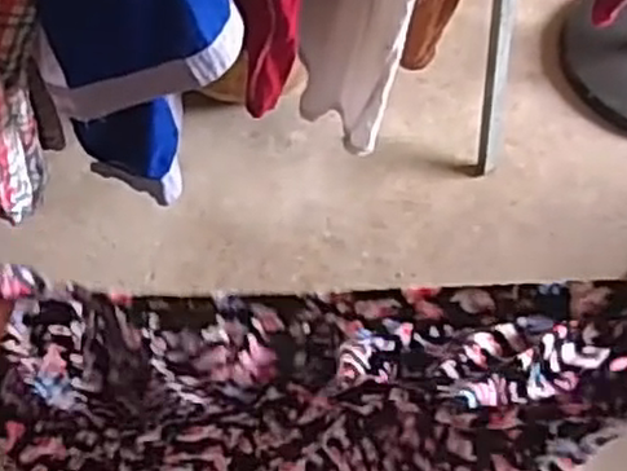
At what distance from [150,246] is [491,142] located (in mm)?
653

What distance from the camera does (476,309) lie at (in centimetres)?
36.3

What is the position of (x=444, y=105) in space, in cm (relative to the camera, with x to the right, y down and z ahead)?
(24.6, -25.1, 173.0)

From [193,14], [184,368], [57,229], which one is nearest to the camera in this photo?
[184,368]

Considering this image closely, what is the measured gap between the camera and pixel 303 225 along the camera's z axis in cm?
162.0

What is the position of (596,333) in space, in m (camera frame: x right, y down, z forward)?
(0.114, 0.039, 0.378)

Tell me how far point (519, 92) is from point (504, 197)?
1.063 ft

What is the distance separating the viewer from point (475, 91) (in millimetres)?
1750

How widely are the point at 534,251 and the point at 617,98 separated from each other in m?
0.396

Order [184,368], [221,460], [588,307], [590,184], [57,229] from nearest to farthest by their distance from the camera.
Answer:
[588,307]
[184,368]
[221,460]
[57,229]
[590,184]

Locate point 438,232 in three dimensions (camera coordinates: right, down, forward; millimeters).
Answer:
(227, -7, 1670)

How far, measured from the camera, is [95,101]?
26.63 inches

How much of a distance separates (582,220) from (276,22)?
1.124 m

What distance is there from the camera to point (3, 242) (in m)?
1.518

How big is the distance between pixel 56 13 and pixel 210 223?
3.232 ft

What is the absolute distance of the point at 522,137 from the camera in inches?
70.37

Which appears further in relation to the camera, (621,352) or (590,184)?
(590,184)

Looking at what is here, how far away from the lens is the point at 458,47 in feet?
6.093

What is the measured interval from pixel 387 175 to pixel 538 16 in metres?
0.498

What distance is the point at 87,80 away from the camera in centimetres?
66.2

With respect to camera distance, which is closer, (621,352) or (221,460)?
(621,352)

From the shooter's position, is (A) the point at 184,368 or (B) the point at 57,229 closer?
(A) the point at 184,368

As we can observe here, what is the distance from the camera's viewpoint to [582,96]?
1.870m
